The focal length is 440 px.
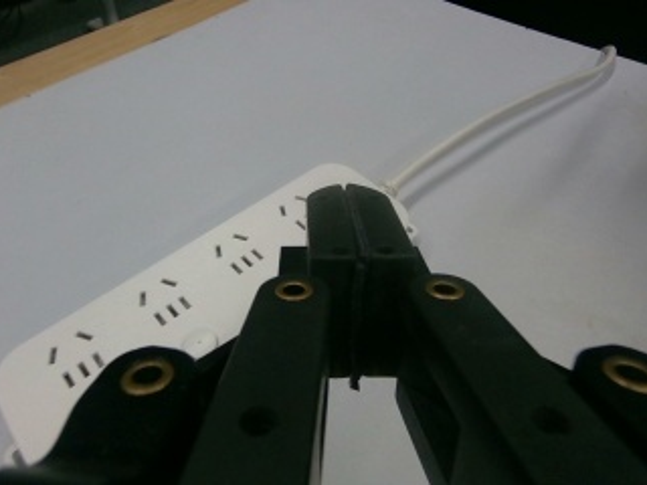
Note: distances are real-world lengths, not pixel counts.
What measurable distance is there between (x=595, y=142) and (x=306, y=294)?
1.113 ft

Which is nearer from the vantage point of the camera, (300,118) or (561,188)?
(561,188)

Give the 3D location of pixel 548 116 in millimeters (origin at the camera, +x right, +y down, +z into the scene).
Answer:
(179, -101, 353)

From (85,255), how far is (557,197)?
0.30 m

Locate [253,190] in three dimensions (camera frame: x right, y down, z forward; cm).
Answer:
(-4.6, -3.4, 28.9)

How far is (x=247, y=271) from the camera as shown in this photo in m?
0.21

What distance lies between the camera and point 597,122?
350 mm

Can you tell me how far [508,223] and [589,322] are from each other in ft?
0.24

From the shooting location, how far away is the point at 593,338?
0.23 m

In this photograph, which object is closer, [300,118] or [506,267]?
[506,267]

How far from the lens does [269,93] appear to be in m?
0.36

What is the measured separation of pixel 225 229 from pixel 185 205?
0.219 ft

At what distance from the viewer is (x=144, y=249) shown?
0.837 feet

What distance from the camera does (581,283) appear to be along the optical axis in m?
0.25

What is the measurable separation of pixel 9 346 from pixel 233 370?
0.21 m

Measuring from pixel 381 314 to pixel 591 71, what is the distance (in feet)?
1.27

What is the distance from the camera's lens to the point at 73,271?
24.4 cm

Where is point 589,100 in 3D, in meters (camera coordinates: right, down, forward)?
(0.221, -0.119, 0.368)

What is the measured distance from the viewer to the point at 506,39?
43.0cm

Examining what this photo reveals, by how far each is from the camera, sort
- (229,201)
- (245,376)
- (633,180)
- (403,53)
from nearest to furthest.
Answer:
1. (245,376)
2. (229,201)
3. (633,180)
4. (403,53)

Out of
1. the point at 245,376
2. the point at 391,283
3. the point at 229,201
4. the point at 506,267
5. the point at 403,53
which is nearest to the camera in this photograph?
the point at 245,376

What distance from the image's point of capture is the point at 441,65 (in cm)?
39.7
